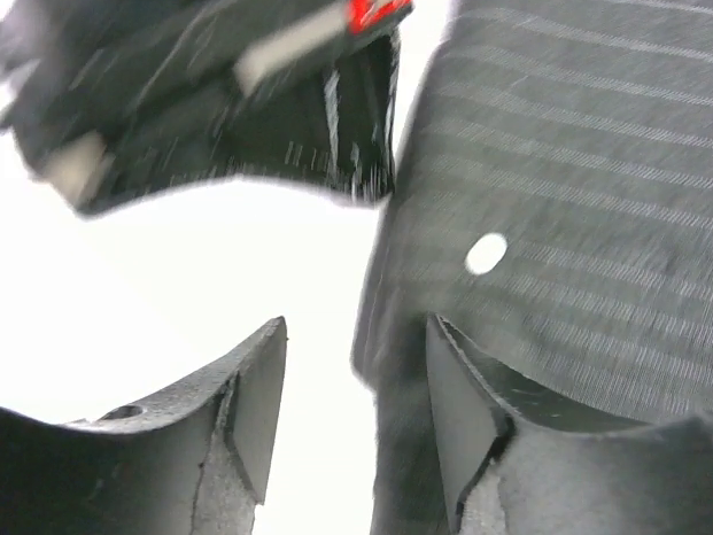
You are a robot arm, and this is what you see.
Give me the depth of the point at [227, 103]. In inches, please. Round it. 4
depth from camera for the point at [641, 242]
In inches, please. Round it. 6
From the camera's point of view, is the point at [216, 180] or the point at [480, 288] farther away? point at [480, 288]
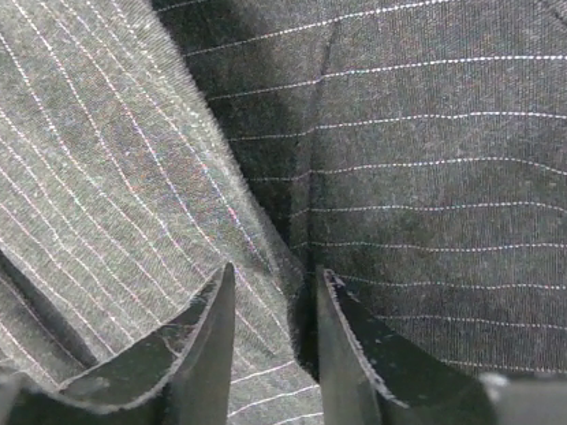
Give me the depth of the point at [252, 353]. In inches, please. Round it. 7
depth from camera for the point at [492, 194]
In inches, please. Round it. 5
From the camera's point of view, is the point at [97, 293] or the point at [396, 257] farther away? point at [97, 293]
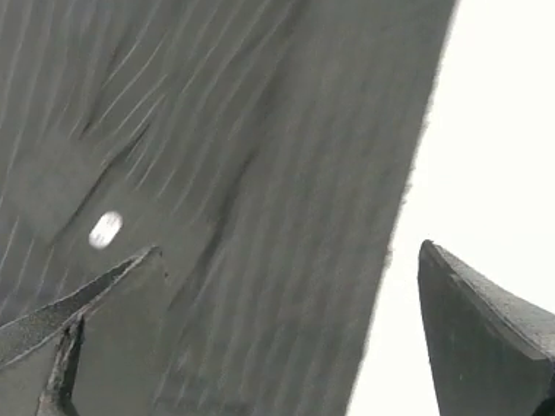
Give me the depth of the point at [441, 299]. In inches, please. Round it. 5
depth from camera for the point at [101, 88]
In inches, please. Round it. 12
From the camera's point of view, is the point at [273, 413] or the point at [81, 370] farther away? point at [273, 413]
